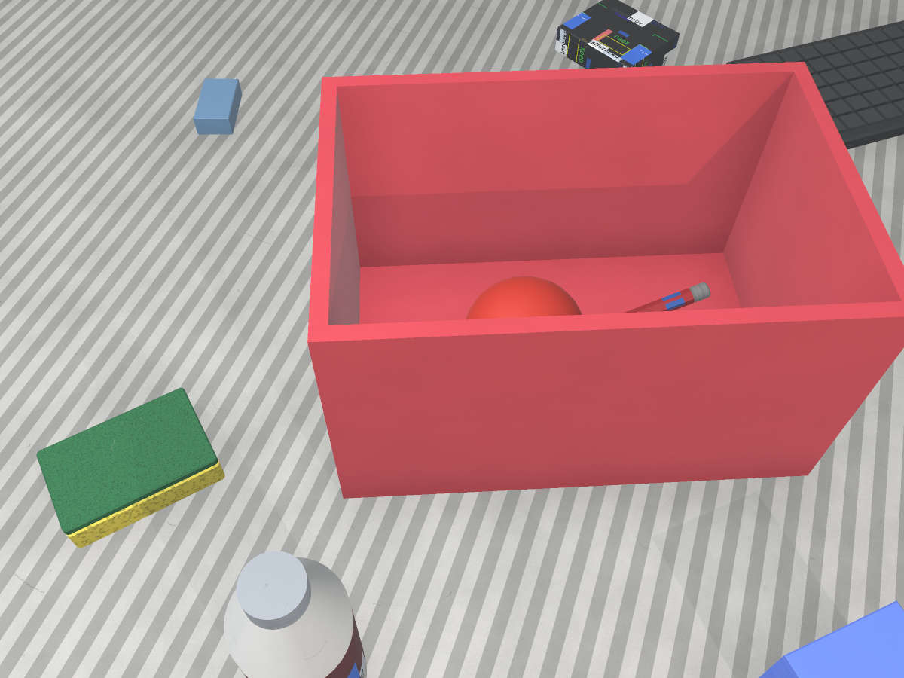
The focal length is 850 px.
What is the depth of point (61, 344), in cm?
60.8
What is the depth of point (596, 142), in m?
0.561
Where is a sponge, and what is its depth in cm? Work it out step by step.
Pixel: (128, 468)
Endpoints: (105, 421), (149, 515)
Span in the image = √((149 − 105)² + (515 − 421)²) = 104 px
Physical span ≈ 6.7 cm
Depth = focal length × physical span ÷ span in the image = 850 × 6.7 ÷ 104 = 54.8 cm
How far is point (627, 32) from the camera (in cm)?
78.7
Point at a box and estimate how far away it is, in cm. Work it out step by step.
Pixel: (615, 38)
Endpoints: (557, 34), (679, 34)
Span in the image = 679 − 557 = 122 px
Physical span ≈ 11.3 cm
Depth = focal length × physical span ÷ span in the image = 850 × 11.3 ÷ 122 = 78.7 cm
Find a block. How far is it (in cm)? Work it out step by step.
Pixel: (218, 106)
Endpoints: (198, 101), (237, 111)
Span in the image = √((237 − 198)² + (111 − 101)²) = 40 px
Physical span ≈ 3.4 cm
Depth = focal length × physical span ÷ span in the image = 850 × 3.4 ÷ 40 = 72.2 cm
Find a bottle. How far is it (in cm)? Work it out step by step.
Pixel: (292, 621)
Endpoints: (225, 614), (352, 614)
Span in the image = 352 − 225 = 127 px
Physical span ≈ 5.8 cm
Depth = focal length × physical span ÷ span in the image = 850 × 5.8 ÷ 127 = 38.8 cm
